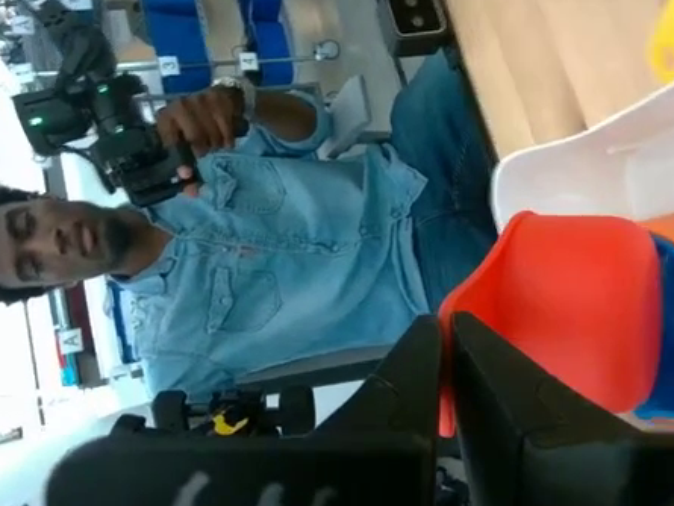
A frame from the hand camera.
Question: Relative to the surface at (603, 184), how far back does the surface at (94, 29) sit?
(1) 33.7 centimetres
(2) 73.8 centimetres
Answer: (1) 33.7 centimetres

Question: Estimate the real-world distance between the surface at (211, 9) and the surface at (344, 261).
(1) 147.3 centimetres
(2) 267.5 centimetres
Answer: (2) 267.5 centimetres

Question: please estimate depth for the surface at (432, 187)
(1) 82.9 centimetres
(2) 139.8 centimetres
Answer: (1) 82.9 centimetres

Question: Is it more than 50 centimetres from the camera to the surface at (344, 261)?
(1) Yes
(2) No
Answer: (1) Yes

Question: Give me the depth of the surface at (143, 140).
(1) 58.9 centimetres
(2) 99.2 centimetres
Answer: (1) 58.9 centimetres

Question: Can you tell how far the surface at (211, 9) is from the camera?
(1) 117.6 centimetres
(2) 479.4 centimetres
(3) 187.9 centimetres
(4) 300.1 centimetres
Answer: (4) 300.1 centimetres

